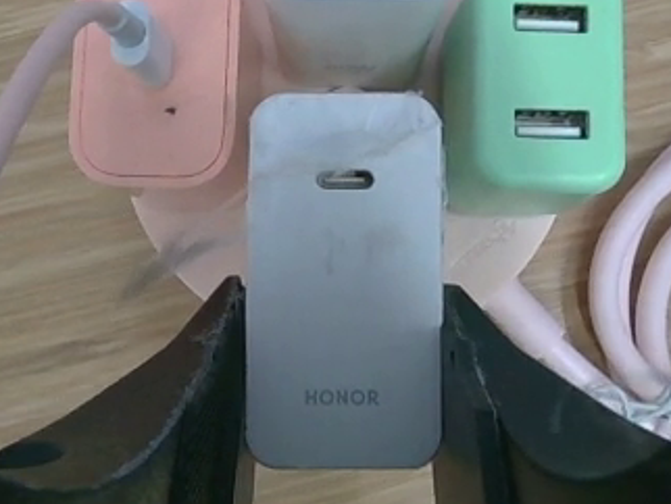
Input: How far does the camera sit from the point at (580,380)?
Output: approximately 7 in
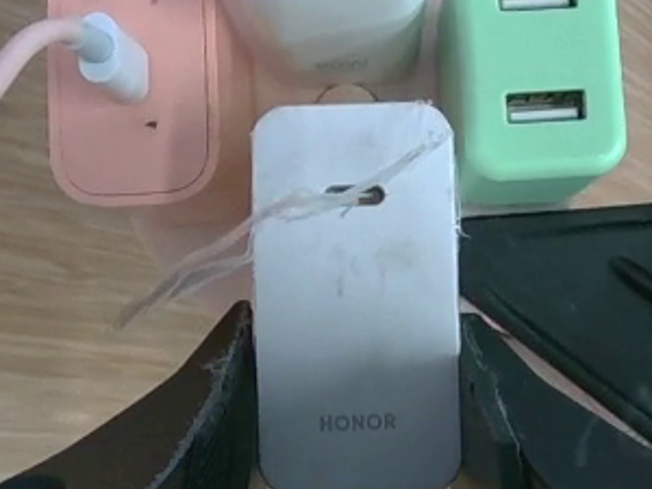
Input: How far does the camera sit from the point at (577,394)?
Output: approximately 6 in
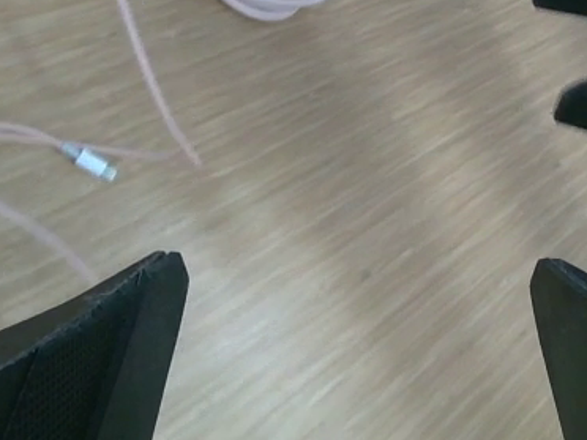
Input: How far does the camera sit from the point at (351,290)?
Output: approximately 16 in
